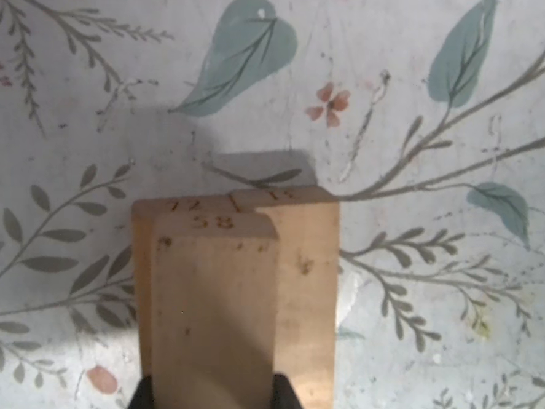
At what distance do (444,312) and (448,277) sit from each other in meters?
0.011

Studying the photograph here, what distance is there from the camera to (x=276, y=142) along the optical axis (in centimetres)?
10.9

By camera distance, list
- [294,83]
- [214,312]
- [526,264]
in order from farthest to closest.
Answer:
[526,264]
[294,83]
[214,312]

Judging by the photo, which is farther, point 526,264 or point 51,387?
point 526,264

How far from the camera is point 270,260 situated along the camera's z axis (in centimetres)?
8.3

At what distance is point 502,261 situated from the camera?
13.8cm

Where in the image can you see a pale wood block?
[215, 305]

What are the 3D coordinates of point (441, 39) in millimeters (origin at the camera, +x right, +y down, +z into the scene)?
(44, -41, 113)

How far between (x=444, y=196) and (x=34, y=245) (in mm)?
113

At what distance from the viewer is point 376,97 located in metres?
0.113

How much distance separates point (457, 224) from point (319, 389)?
59mm

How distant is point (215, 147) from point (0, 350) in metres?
0.076

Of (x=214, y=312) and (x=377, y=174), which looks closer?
(x=214, y=312)

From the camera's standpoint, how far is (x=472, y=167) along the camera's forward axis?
127 mm

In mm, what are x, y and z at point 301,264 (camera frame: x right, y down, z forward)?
(6, 13, 104)

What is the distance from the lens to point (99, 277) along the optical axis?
0.106m

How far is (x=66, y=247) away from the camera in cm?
10.2

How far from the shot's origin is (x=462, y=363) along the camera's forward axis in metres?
0.145
